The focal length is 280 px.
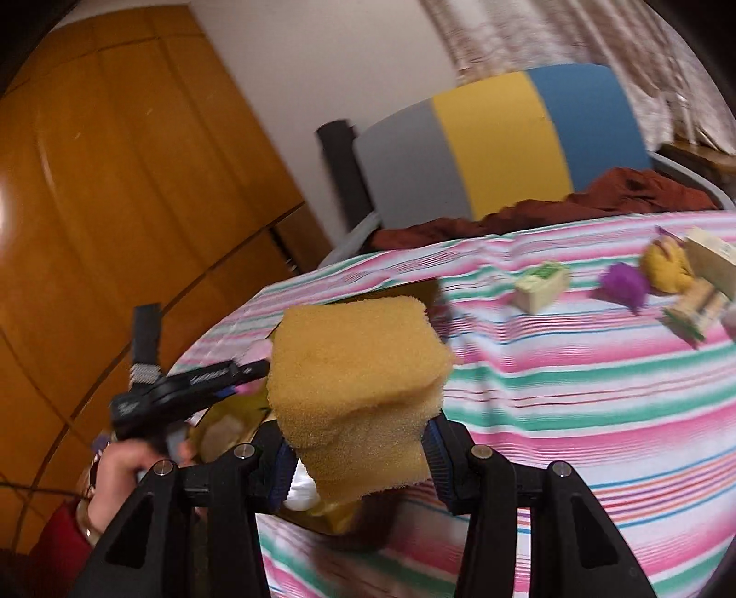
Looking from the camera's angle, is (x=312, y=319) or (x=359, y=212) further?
(x=359, y=212)

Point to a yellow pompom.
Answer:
(666, 267)

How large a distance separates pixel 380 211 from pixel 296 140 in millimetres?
688

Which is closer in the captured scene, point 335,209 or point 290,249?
point 290,249

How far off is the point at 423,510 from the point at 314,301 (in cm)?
48.2

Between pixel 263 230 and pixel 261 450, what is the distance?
130.5cm

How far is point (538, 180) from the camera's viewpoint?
0.709 metres

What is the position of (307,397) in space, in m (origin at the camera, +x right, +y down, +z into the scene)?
(-0.015, 0.021, 0.076)

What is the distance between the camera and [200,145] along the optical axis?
92.9 cm

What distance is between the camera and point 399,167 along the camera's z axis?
0.944 m

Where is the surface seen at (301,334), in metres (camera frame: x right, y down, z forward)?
(-0.020, 0.004, 0.092)

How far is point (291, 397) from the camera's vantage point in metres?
0.076

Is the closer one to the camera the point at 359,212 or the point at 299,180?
the point at 359,212

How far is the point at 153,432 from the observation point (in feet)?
0.525

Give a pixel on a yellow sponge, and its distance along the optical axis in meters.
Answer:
(356, 382), 0.080 meters

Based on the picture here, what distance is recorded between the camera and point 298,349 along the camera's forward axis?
87 mm

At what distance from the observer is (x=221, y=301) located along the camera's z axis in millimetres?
1016

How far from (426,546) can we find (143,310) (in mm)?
289

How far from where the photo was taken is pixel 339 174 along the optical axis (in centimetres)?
115.6

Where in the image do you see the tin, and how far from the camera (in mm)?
(229, 422), 316 mm

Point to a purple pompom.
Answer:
(625, 280)

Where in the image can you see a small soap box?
[541,285]
